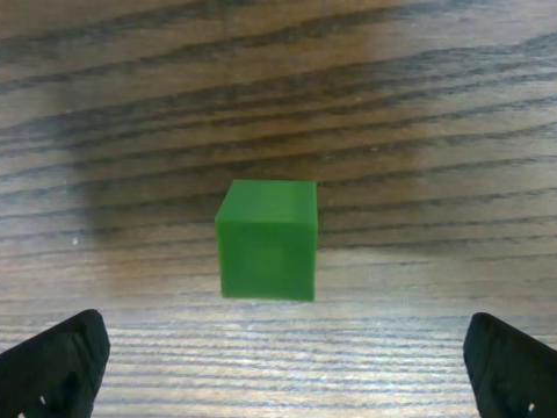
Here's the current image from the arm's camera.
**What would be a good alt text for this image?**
A green block rests on a wood-grain surface between two black gripper fingertips.

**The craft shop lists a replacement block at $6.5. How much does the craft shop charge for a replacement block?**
The craft shop charges $6.5 for a replacement block.

**Depth estimate for the green cube at (267, 239), please. Report lengths in centimetres. Answer in JSON.**
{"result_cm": 9.7}

**Depth reading at the wooden table at (498, 138)? Report lengths in centimetres. Answer in JSON.**
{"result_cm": 10.7}

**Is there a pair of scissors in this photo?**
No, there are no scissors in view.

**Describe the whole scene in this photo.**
A plain green block sits on a brown wooden surface with dark, wavy grain. Two black gripper fingertips reach in from the lower left and lower right corners. A shadow falls over part of the wood, while the area near the bottom is brighter.

